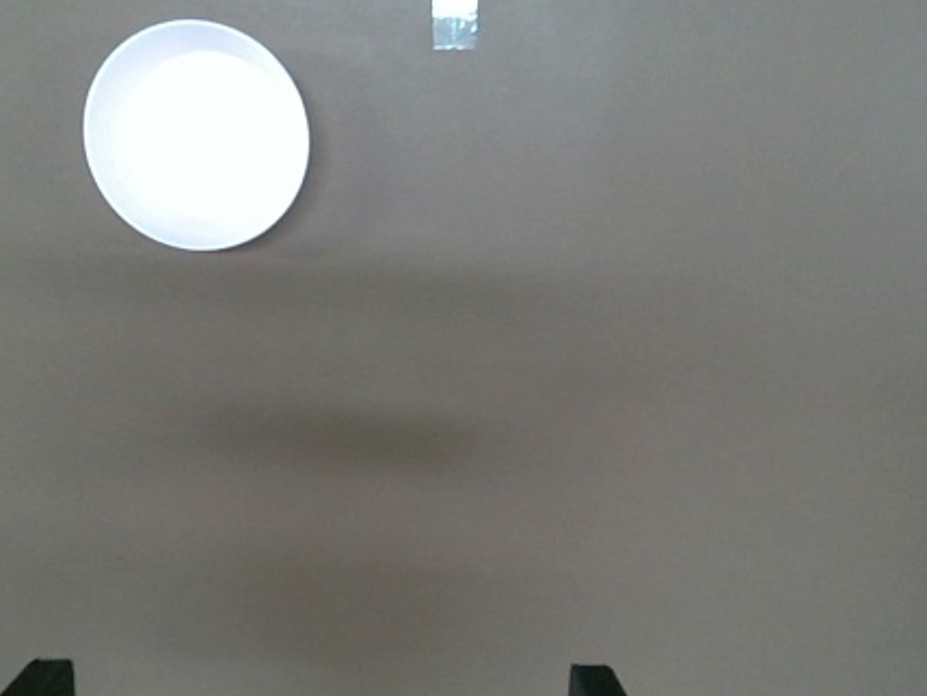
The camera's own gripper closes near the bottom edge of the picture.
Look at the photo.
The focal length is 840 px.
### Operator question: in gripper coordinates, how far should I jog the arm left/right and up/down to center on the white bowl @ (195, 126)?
10 centimetres to the left; 17 centimetres up.

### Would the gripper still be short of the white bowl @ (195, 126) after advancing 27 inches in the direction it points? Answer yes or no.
No.

